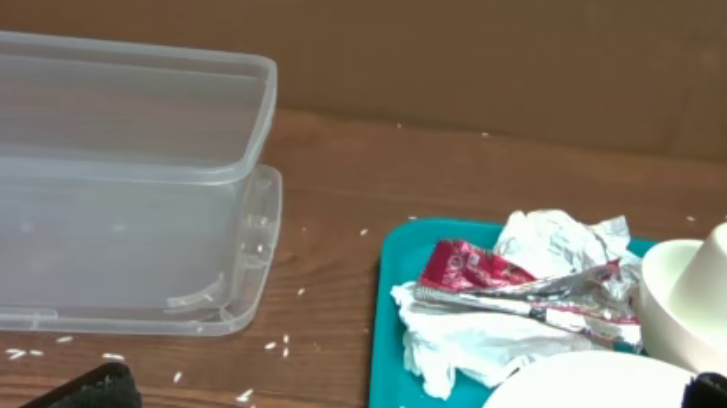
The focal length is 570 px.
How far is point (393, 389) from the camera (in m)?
0.30
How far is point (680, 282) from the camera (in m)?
0.34
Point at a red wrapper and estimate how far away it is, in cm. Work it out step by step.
Position in the image: (465, 268)
Endpoints: (427, 261), (535, 277)
Size in the image = √((535 − 427)² + (277 − 261)²) = 109 px
Physical size ≈ 6.6 cm
Depth = focal length × physical size / size in the image = 570 × 6.6 / 109 = 34.5 cm
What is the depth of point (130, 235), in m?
0.29
